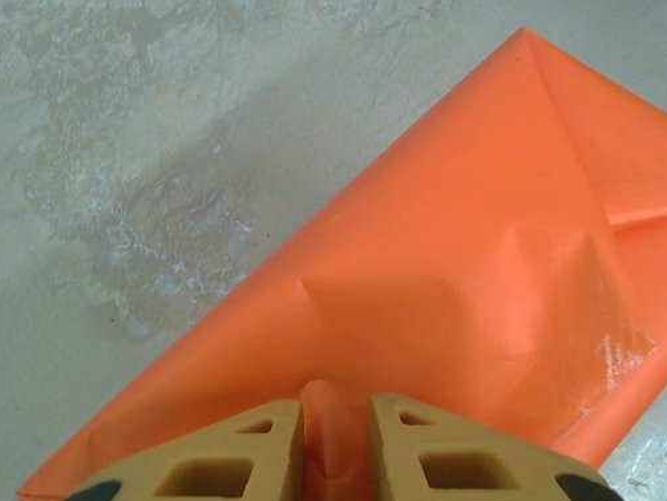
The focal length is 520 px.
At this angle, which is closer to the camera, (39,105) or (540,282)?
(540,282)

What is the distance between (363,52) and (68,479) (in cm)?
25.5

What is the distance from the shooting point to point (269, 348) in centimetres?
9.5

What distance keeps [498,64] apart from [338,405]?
0.264 feet

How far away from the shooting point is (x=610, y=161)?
102 millimetres

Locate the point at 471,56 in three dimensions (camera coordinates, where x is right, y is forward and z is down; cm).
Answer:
(7.8, 28.8, -10.9)

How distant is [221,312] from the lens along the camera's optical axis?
0.331 feet

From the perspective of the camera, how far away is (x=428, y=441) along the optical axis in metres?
0.074

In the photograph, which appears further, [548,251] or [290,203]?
[290,203]

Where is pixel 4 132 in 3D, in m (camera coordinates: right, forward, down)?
(-0.179, 0.276, -0.064)

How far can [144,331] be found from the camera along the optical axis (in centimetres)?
24.8

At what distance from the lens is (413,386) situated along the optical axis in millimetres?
92

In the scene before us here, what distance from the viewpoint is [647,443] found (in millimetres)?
235

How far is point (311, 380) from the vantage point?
0.094 m

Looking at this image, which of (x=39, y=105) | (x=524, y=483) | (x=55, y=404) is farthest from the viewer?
(x=39, y=105)

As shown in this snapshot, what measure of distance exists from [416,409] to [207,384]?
0.038 meters

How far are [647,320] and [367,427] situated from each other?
0.055 meters

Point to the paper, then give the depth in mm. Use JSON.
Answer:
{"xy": [468, 274], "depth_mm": 92}
